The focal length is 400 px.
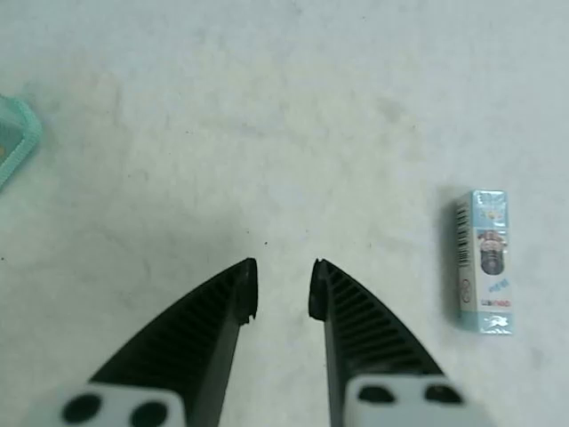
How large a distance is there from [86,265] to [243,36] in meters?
0.132

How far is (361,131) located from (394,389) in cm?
13.5

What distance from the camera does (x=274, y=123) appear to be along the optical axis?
0.192 metres

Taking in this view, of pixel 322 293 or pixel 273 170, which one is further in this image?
pixel 273 170

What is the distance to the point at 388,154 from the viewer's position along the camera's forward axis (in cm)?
19.0

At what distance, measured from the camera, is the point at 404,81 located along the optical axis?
19.7cm

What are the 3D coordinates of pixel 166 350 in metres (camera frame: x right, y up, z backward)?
(-0.028, -0.031, -0.090)

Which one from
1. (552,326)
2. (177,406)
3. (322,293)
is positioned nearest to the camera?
(177,406)

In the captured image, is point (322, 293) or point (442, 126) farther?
point (442, 126)

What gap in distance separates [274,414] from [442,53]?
0.185 metres

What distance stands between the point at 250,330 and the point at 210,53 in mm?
134

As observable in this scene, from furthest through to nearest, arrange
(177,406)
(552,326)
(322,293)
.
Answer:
(552,326), (322,293), (177,406)

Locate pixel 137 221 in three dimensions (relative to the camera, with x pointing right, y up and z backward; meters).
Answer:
(-0.071, -0.003, -0.182)

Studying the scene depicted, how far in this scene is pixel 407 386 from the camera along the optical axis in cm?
8.1

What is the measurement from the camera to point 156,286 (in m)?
0.176

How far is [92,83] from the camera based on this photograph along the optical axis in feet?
0.640

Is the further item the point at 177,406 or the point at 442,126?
the point at 442,126

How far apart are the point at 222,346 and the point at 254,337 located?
76 mm

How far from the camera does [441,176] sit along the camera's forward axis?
0.617 feet

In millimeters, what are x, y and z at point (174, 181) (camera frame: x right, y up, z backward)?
(-55, 15, -186)

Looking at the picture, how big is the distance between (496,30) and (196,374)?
8.40 inches

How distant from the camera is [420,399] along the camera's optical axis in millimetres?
78

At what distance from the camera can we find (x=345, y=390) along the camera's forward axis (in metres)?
0.082
